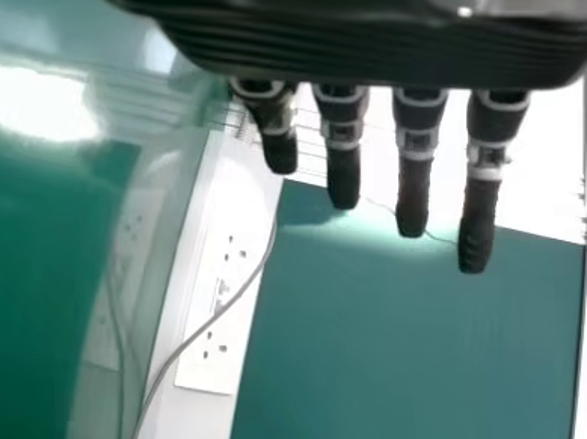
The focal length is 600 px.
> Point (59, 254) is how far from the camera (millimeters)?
345 mm
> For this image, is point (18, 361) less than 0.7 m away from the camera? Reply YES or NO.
YES
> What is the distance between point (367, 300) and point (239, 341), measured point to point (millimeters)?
167 mm
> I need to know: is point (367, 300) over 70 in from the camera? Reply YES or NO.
NO
